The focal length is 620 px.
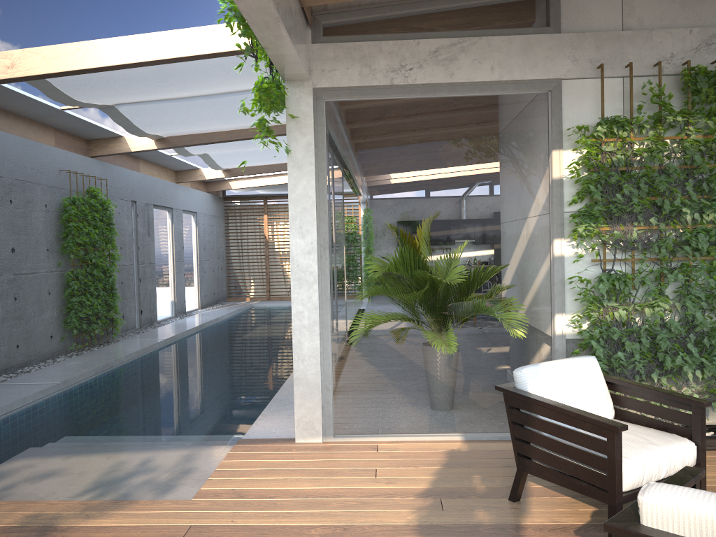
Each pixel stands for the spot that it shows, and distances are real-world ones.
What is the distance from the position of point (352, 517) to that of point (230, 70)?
5150 mm

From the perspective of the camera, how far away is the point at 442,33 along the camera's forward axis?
455 cm

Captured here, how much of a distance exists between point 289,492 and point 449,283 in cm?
189

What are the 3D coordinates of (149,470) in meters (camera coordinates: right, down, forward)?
(-1.40, 1.36, 4.17)

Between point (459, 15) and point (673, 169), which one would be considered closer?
point (673, 169)

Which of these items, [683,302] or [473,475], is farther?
[683,302]

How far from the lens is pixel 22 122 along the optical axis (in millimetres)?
8431

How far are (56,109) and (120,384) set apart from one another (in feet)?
12.5

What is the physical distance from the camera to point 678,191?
4339 mm

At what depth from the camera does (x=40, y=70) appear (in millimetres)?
6000

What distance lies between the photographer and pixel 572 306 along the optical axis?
4.58 metres

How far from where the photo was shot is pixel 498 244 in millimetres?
4617

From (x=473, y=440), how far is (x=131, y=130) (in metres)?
7.03

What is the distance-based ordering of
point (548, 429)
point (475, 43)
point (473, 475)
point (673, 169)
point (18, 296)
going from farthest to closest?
point (18, 296) > point (475, 43) > point (673, 169) > point (473, 475) > point (548, 429)

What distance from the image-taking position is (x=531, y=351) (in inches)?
182

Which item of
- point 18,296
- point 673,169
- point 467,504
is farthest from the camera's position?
point 18,296

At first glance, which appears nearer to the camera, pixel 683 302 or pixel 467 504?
pixel 467 504

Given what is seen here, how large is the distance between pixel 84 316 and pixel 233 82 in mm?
4296

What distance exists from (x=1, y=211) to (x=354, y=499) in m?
6.43

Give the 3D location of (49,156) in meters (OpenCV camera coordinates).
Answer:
(-4.43, -1.60, 8.91)

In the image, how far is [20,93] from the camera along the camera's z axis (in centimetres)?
740

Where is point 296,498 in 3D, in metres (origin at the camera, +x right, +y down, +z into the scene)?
(-0.36, 1.35, 3.64)

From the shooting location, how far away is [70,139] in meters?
9.69
